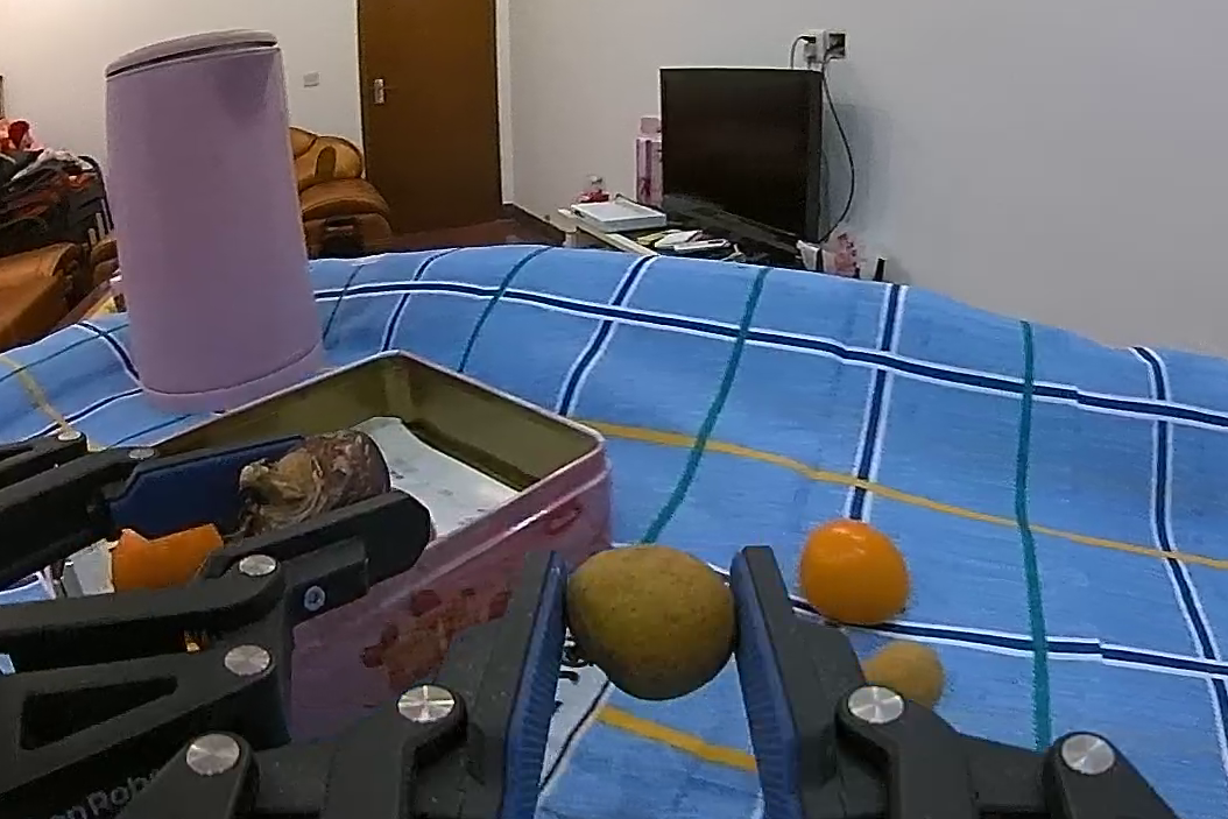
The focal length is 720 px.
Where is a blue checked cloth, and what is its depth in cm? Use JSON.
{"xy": [1109, 560], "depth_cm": 25.2}
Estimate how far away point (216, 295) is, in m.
0.372
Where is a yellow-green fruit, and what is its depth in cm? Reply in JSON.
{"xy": [649, 613], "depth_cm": 10.6}
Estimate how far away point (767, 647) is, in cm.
9.2
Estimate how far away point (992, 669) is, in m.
0.208
